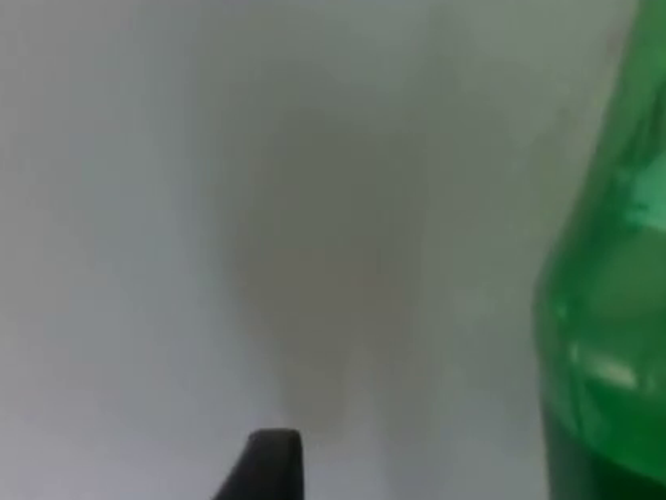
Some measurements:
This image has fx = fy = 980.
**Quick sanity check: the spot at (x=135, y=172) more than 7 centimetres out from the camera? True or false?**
true

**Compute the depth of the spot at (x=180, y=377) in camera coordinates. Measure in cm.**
13.4

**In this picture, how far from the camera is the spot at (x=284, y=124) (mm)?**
126

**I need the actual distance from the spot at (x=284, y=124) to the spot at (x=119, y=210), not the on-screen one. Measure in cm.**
2.4

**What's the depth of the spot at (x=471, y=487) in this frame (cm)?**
14.1

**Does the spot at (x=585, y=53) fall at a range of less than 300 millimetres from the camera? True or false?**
true

